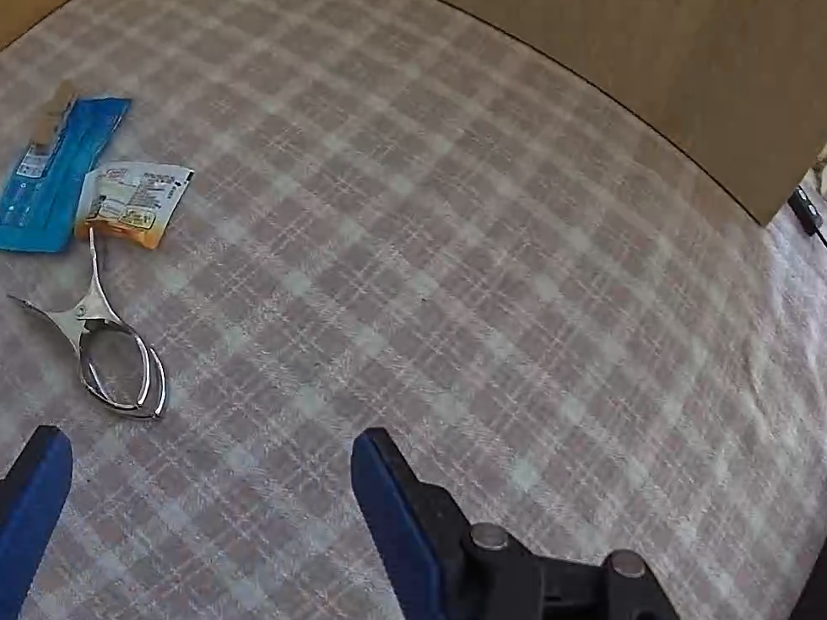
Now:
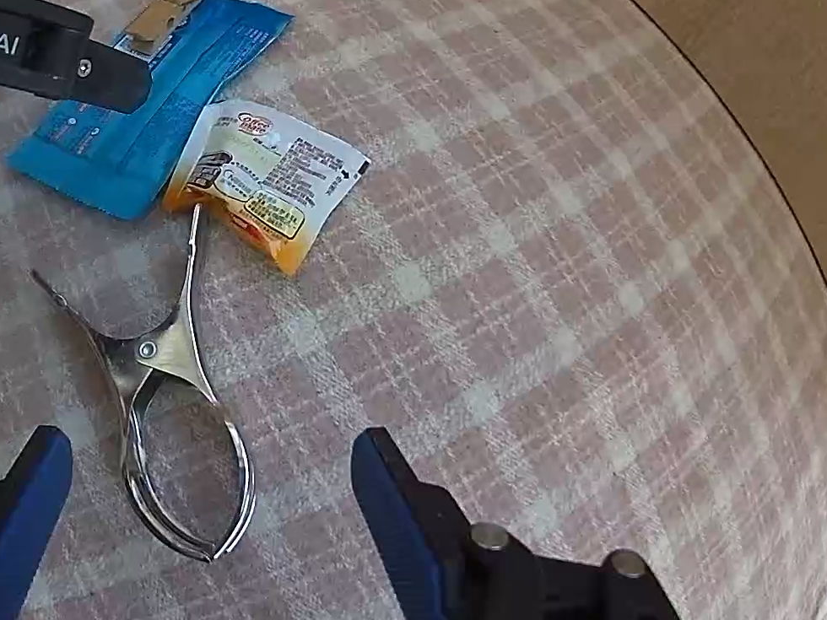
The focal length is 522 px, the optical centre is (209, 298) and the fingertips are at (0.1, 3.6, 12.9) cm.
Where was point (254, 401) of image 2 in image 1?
[154, 327]
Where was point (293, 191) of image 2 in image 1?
[146, 203]
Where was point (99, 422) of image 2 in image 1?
[66, 368]
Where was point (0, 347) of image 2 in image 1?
[0, 351]
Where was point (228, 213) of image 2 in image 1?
[110, 227]
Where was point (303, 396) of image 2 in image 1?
[182, 315]
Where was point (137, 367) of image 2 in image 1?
[77, 323]
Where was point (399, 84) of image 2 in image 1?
[206, 117]
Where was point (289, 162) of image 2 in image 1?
[141, 188]
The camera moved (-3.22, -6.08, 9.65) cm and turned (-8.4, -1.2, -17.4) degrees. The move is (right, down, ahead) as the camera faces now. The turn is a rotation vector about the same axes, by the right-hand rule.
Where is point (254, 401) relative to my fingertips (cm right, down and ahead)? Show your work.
Same point in image 1: (154, 327)
Lens distortion: small
Corrected for the turn = (154, 327) rotated by (8.4, 1.2, 17.4) degrees = (170, 235)
Shift in y = 235 - 401 = -166 px
Pixels from centre = 235 - 298 = -63 px
Depth = (focal length * move down - pixels from centre * move ahead) / shift = (522 * (-6.08) - (-63) * 9.65) / (-166) = (-3173.76 - (-607.95)) / (-166) = -2565.81 / (-166) = 15.5 cm
Right of the camera = (x - centre x) * depth / focal length = (254 - 209) * 15.5 / 522 = 1.3 cm
Down from the camera = (y - centre y) * depth / focal length = (401 - 298) * 15.5 / 522 = 3.1 cm
From the fingertips = (right, down, depth) - fingertips = (1.3, 3.1, 15.5) - (0.1, 3.6, 12.9) = (1.2, -0.5, 2.6) cm
Is that point where the fingertips would close? no
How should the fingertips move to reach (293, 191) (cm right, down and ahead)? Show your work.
Same point in image 1: (146, 203)
Lens distortion: small
Corrected for the turn = (146, 203) rotated by (8.4, 1.2, 17.4) degrees = (199, 109)
Shift in x = 199 - 293 = -94 px
Pixels from centre = 199 - 209 = -10 px
Depth = (focal length * move right - pixels from centre * move ahead) / shift = (522 * (-3.22) - (-10) * 9.65) / (-94) = (-1680.84 - (-96.5)) / (-94) = -1584.34 / (-94) = 16.9 cm
Right of the camera = (x - centre x) * depth / focal length = (293 - 209) * 16.9 / 522 = 2.7 cm
Down from the camera = (y - centre y) * depth / focal length = (191 - 298) * 16.9 / 522 = -3.5 cm
From the fingertips = (right, down, depth) - fingertips = (2.7, -3.5, 16.9) - (0.1, 3.6, 12.9) = (2.6, -7.1, 4.0) cm
Is that point where the fingertips would close? no
